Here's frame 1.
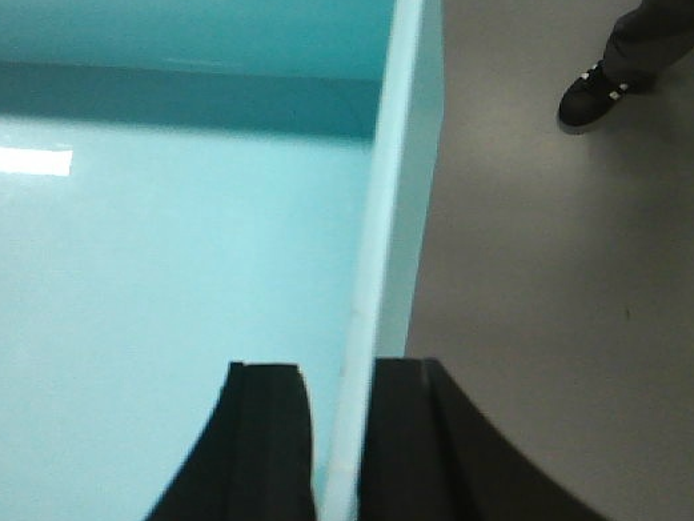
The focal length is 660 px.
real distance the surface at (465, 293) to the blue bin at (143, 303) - 1113 millimetres.
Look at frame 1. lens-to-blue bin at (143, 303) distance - 207 millimetres.
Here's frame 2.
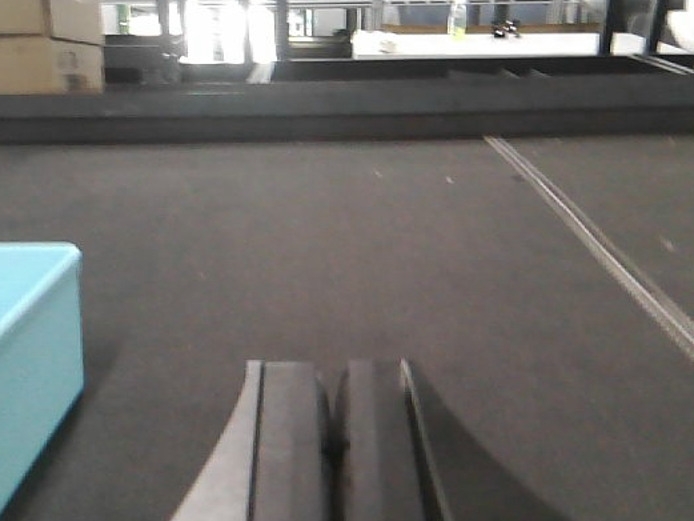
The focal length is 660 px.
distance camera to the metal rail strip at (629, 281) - 585 millimetres.
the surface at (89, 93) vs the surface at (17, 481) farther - The surface at (89, 93).
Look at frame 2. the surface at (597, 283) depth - 582 millimetres.
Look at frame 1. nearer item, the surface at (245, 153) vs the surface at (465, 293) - The surface at (245, 153).
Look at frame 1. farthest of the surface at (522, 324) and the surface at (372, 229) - The surface at (522, 324).
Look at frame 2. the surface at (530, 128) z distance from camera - 1002 millimetres.
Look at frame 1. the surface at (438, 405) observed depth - 99 millimetres.
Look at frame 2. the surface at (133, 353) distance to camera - 486 millimetres.
